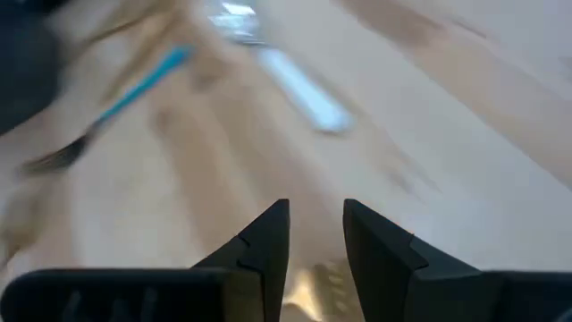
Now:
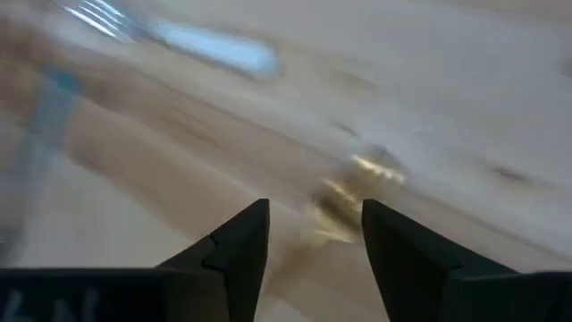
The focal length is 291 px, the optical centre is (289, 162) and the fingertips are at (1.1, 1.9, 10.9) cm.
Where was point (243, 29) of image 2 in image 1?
[331, 83]
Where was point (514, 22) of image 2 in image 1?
out of view
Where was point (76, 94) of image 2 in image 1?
[184, 67]
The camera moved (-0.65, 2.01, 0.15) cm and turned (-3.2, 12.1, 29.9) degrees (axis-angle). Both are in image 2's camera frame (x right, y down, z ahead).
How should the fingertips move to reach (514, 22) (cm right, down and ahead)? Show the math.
Match in image 1: out of view, so can't triangulate
Depth ~ 14.3 cm
Right of the camera = (x - centre x) * depth / focal length = (514 - 289) * 14.3 / 291 = 11.1 cm
Down from the camera = (y - centre y) * depth / focal length = (22 - 162) * 14.3 / 291 = -6.9 cm
Offset = (right, down, depth) - fingertips = (11.1, -6.9, 14.3) - (1.1, 1.9, 10.9) = (10.0, -8.8, 3.4) cm
Is that point where the fingertips would close? no
